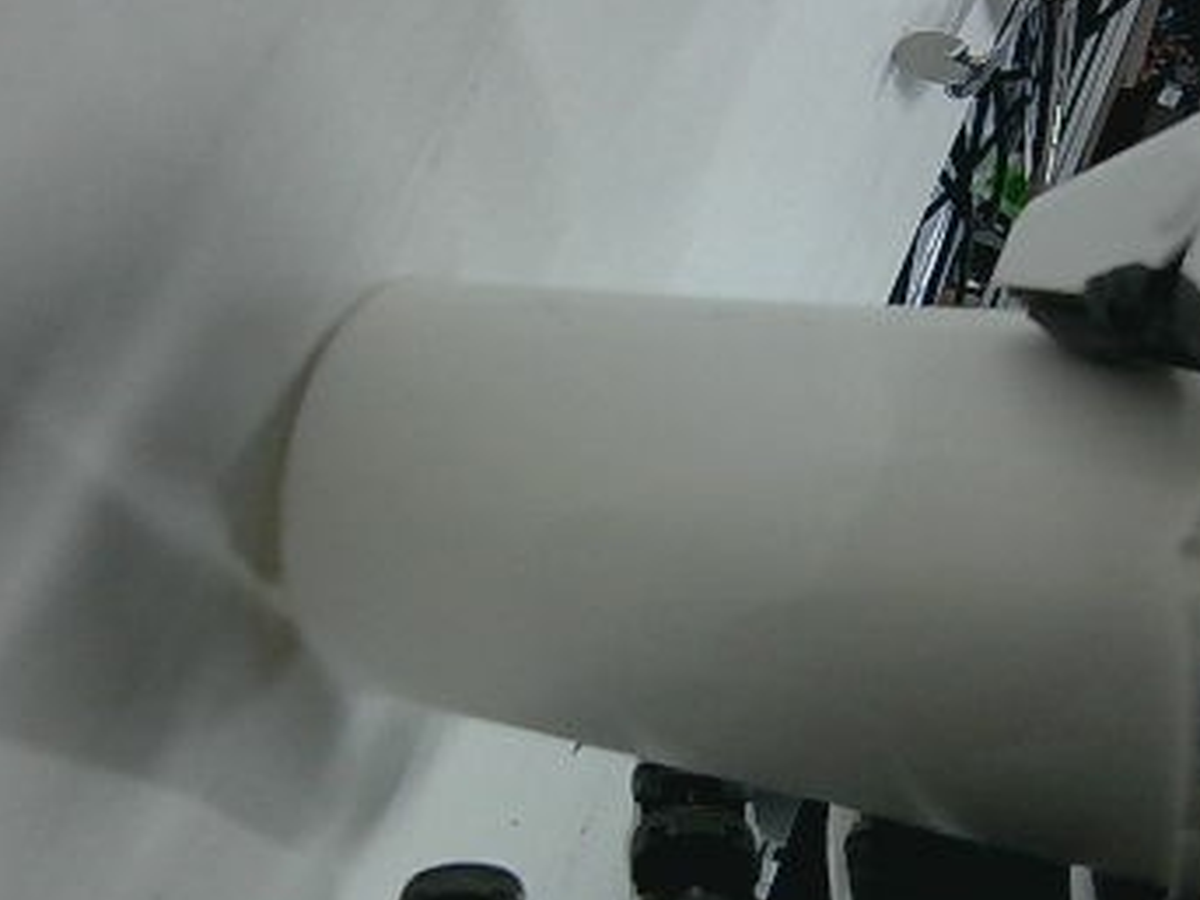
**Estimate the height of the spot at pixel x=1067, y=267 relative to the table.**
Approx. 84 millimetres

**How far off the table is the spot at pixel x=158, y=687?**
Approx. 0 millimetres

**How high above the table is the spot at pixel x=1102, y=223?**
Approx. 85 millimetres

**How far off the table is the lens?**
Approx. 90 millimetres

